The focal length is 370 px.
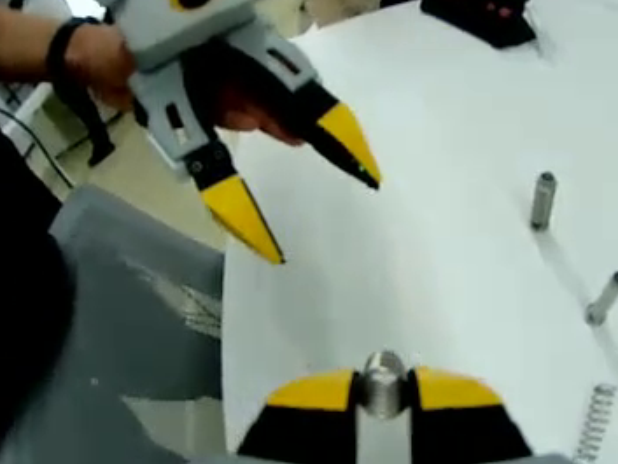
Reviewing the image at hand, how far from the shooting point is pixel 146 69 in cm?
17.1

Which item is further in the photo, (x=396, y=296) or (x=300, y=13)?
(x=300, y=13)

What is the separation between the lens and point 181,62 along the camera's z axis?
0.18m

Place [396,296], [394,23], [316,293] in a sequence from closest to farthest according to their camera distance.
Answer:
1. [396,296]
2. [316,293]
3. [394,23]

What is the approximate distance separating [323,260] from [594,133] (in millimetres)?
290

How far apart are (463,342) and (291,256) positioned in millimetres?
164

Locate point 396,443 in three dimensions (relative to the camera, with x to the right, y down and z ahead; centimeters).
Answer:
(4.9, 13.9, 20.5)

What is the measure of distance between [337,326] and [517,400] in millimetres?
140

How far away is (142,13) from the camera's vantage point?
13.9 cm

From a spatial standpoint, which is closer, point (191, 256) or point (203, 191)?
point (203, 191)

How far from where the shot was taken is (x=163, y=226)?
330 millimetres

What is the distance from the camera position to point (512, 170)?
28.7 cm

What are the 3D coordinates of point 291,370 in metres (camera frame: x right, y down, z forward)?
(-0.016, 0.104, 0.265)

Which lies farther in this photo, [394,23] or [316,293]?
[394,23]

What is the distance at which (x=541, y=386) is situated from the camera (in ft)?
0.61

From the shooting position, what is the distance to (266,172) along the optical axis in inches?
16.13

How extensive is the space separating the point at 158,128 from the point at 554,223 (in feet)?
0.93

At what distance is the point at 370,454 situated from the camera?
20.8 cm

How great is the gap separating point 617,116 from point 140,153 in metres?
2.60

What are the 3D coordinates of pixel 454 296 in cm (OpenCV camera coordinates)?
(10.3, 4.9, 24.7)

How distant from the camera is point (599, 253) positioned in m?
0.21

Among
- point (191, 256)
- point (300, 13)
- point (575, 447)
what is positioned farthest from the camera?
point (300, 13)

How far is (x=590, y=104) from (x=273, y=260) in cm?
36.5
